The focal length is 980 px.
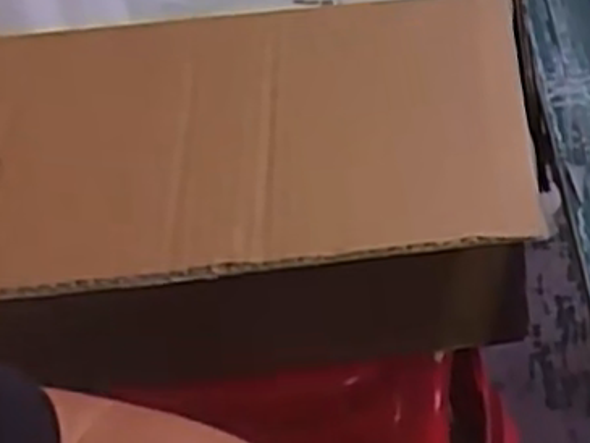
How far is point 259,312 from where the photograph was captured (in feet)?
2.124

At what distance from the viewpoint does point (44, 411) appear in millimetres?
341

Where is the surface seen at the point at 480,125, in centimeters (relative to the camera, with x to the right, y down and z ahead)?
(8.8, -4.5, 45.9)

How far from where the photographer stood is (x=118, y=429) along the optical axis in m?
0.343

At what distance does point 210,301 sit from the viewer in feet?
2.098

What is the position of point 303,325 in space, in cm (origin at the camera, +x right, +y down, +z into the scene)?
(0.7, 6.7, 65.8)

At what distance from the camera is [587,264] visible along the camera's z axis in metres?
0.438

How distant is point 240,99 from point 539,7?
0.683 ft

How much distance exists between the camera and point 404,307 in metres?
0.647

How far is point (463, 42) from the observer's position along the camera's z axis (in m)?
0.468

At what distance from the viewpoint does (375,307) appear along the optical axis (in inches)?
25.30

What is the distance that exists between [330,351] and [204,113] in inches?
8.92

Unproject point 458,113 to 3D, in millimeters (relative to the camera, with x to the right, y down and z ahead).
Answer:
(77, -51, 461)

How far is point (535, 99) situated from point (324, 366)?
25.6 centimetres

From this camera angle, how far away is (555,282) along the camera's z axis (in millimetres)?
1356
